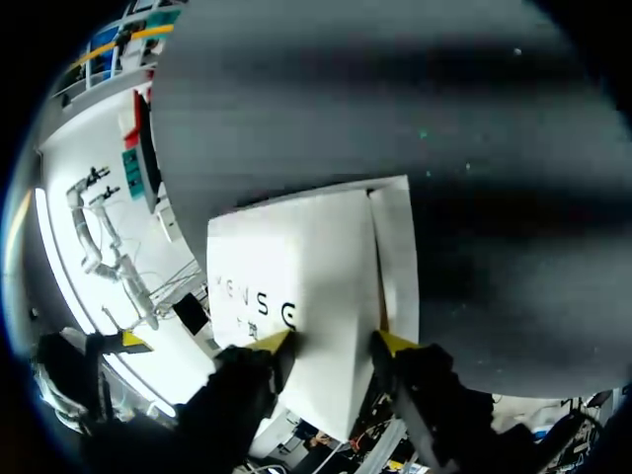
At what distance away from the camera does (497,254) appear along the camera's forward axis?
0.287ft

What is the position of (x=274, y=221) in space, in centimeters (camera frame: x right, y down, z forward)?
(-3.6, -2.0, 12.9)

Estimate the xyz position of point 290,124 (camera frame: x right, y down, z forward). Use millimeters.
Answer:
(-29, -93, 127)

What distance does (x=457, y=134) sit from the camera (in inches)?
2.89

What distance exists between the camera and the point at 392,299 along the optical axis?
0.11m

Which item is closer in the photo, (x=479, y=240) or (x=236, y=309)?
(x=479, y=240)

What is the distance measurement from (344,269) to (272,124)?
4.96 inches

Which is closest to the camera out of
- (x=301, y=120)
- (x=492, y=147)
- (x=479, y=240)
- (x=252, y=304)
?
(x=492, y=147)

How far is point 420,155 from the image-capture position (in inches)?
3.59

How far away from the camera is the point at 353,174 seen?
12.1 centimetres

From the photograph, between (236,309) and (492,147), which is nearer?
(492,147)

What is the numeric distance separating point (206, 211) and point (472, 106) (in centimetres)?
36.7

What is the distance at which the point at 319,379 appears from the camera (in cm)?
11.0

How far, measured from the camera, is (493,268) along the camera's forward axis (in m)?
0.09

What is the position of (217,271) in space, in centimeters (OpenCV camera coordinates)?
(-11.7, 1.8, 19.1)

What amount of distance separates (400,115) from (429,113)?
0.051 feet

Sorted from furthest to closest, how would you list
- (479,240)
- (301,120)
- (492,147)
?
(301,120), (479,240), (492,147)

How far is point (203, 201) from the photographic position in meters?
0.29

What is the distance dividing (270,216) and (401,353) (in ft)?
0.36

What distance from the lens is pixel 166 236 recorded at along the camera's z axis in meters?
2.24

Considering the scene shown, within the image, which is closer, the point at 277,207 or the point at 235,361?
the point at 235,361

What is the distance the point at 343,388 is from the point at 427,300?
8.2 centimetres

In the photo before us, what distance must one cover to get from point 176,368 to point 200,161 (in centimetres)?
357.5
